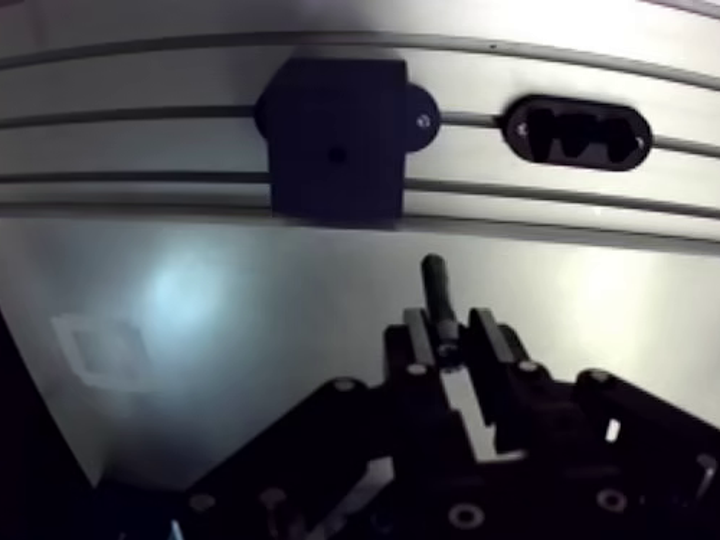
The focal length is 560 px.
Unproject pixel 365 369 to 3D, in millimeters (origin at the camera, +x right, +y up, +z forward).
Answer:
(4, -84, 463)

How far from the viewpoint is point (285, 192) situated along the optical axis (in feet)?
0.999

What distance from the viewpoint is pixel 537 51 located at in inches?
12.43

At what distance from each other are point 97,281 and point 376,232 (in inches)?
9.49

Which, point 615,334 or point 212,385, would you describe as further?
point 212,385

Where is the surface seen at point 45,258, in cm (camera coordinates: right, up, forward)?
(-27.0, 1.1, 42.1)

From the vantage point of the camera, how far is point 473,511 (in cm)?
8.1

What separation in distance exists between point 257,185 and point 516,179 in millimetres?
179

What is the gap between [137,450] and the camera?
57.5 cm

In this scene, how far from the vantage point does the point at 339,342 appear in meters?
0.447

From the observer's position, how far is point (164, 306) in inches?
17.38

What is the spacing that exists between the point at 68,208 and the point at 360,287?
24.3 cm

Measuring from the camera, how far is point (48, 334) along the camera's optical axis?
1.561 feet

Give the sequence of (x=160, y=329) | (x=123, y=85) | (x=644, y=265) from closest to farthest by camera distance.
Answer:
(x=123, y=85)
(x=644, y=265)
(x=160, y=329)

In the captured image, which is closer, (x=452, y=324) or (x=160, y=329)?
(x=452, y=324)

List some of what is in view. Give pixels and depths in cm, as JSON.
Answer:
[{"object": "dark block", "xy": [337, 141], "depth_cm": 28.6}, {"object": "slotted table", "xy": [634, 310], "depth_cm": 40.4}, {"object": "oval black bolt holder", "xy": [576, 134], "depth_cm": 30.6}]

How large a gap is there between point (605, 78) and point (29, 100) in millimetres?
407

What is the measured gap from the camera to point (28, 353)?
0.496 meters
